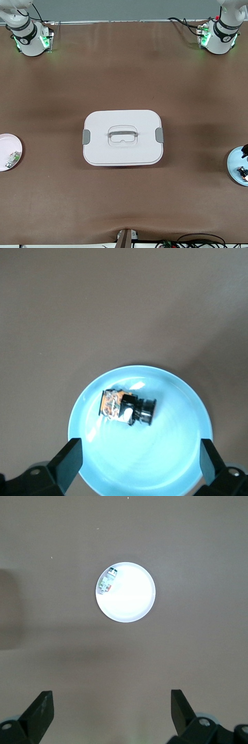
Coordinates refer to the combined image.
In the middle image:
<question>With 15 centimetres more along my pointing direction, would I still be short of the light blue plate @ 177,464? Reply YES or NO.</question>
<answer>NO.</answer>
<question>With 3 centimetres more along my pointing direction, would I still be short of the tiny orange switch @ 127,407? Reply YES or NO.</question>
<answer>YES.</answer>
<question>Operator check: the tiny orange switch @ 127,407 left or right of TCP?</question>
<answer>left</answer>
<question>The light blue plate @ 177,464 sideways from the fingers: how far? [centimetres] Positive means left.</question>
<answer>-4.2</answer>
